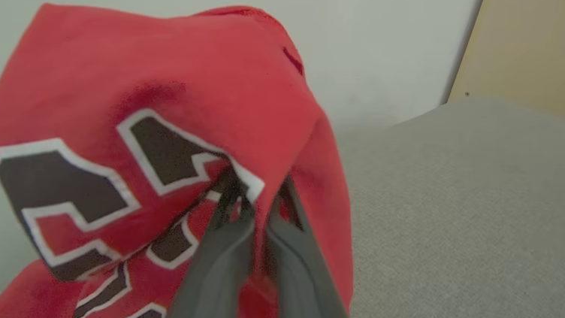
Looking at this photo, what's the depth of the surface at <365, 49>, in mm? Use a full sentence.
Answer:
From the viewpoint of this photo, the surface at <365, 49> is 700 mm away.
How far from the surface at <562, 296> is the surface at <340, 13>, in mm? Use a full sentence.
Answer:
The distance from the surface at <340, 13> to the surface at <562, 296> is 503 mm.
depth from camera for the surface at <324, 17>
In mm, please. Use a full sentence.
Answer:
The range from the camera to the surface at <324, 17> is 602 mm.
